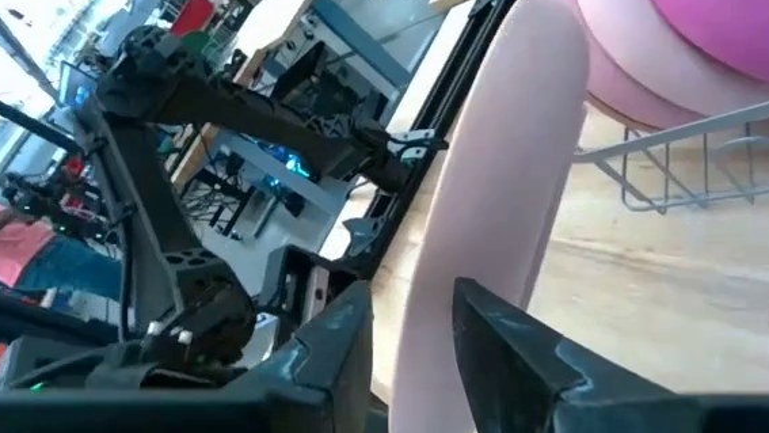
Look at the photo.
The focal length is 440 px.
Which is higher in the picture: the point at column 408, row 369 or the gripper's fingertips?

The gripper's fingertips are higher in the picture.

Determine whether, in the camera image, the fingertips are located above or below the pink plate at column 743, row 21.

The fingertips appear below the pink plate at column 743, row 21 in the camera image.

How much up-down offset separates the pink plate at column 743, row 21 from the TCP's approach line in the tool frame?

Shift 7.7 centimeters up to line up.

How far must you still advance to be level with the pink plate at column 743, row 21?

19.0 centimeters.

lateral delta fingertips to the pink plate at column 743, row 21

Approximately 20.9 centimeters to the right.

